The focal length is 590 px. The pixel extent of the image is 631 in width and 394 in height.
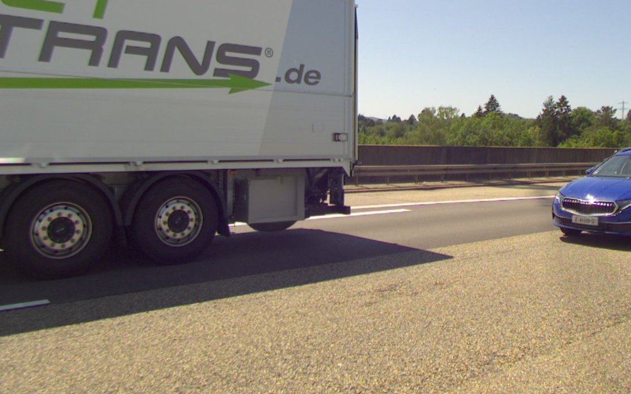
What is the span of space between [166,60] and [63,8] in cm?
119

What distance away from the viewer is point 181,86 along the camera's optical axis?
7416mm

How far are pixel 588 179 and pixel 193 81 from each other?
20.6 ft

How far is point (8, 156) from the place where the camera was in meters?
6.46

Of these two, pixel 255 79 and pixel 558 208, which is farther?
pixel 558 208

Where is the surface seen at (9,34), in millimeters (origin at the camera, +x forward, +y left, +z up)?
(6350, 3082, 1605)

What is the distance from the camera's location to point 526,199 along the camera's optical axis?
1594 centimetres

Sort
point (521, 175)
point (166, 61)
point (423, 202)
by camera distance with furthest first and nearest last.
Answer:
point (521, 175), point (423, 202), point (166, 61)

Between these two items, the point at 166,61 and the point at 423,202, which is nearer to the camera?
the point at 166,61

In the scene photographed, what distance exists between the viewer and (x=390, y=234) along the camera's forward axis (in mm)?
9956

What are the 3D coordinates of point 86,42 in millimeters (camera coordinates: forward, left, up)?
(6750, 2486, 1641)

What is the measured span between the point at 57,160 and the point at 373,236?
4.92 m

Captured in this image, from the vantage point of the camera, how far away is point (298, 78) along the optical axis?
8.30m

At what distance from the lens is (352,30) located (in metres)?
8.76

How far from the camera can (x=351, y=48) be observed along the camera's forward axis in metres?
8.78

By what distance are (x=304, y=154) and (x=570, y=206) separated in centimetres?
427

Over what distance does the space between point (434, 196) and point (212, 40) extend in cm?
1080

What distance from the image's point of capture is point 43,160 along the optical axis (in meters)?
6.63

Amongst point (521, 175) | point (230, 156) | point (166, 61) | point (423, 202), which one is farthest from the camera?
point (521, 175)

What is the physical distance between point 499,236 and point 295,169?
3.53m

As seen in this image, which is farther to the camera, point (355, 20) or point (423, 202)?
point (423, 202)

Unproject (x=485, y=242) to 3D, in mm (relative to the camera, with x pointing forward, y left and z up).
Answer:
(8960, -2611, -678)

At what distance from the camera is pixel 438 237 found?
9.45m
